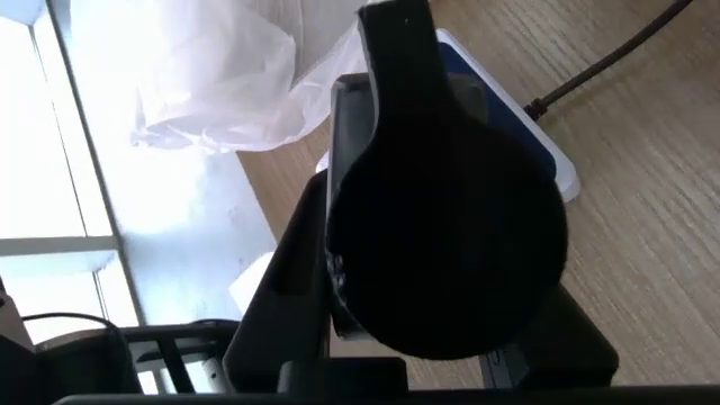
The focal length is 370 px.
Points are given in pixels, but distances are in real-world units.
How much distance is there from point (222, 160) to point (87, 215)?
0.890m

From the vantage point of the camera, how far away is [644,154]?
163mm

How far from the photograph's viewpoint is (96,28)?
254 millimetres

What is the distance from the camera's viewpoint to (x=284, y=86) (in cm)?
28.3

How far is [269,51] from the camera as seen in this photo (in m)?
0.279

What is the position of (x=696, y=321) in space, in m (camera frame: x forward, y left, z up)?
(0.150, -0.139, -0.050)

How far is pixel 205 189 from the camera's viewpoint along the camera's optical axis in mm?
1435

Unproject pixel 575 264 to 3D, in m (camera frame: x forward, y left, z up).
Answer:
(0.173, -0.102, -0.030)

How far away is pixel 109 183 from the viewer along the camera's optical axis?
5.737 feet

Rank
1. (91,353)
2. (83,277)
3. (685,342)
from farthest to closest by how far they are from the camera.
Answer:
(83,277) → (91,353) → (685,342)

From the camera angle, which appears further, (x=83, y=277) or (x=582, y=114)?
(x=83, y=277)

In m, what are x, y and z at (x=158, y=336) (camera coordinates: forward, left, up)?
(0.450, 0.249, -0.168)

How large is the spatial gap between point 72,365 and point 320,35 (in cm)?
37.2

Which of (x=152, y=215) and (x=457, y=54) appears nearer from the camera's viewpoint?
(x=457, y=54)

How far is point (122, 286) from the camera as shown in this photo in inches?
65.24

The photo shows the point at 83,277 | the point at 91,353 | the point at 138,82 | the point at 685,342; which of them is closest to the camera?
the point at 685,342

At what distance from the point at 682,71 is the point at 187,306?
160.6cm

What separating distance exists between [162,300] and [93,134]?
3.187 ft

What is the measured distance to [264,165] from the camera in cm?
30.7

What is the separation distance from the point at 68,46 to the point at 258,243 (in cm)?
175.4

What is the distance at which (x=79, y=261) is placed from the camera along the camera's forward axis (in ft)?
5.321

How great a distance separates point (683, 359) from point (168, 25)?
36.6 cm
